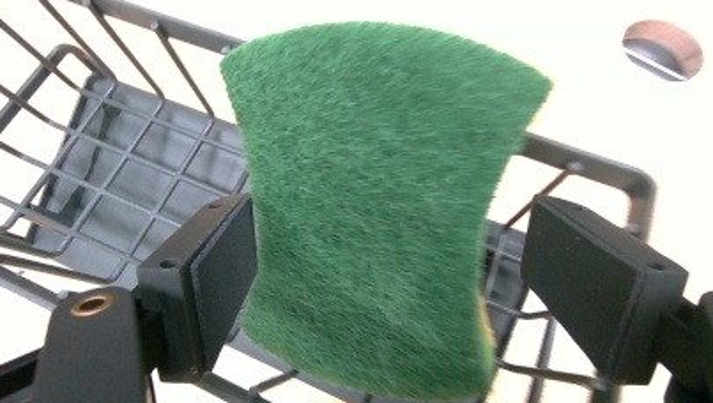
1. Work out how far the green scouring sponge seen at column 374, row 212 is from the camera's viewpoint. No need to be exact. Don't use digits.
Four inches
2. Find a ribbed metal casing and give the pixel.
No ribbed metal casing in this image
